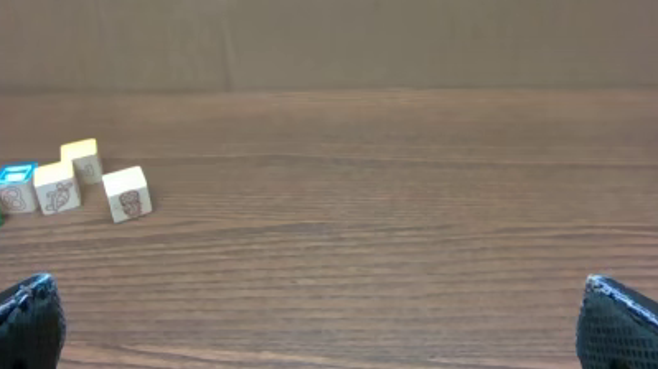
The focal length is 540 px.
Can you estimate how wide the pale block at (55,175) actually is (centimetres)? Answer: The pale block at (55,175): about 3.1 cm.
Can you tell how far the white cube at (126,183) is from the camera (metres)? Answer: Depth: 0.422 m.
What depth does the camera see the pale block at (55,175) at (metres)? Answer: Its depth is about 0.436 m.
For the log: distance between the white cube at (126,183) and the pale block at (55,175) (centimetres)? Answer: Straight line: 6.5 cm.
